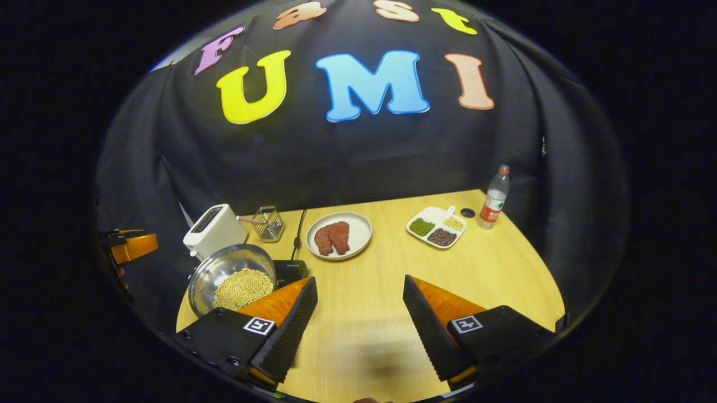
Is the point at (x=494, y=248) nearer to the point the photo was taken from than the point at (x=461, y=101)? Answer yes or no.
Yes
Is the point at (x=327, y=277) nearer to the point the photo was taken from than the point at (x=330, y=99)? Answer yes or no.
Yes
If you measured straight from the point at (x=470, y=153) to the point at (x=461, y=101) with a ruler, what would you get? No need to be exact.
I get 0.25 m.
Estimate the distance between the camera and the point at (x=470, y=153). No need to be exact.
Depth: 0.60 m.
I need to know: is the point at (x=394, y=132) over 1 m from the camera? Answer yes or no.
No
how far apart the point at (x=330, y=99) and the point at (x=394, y=132)
No need to be exact.
It comes to 0.26 m.
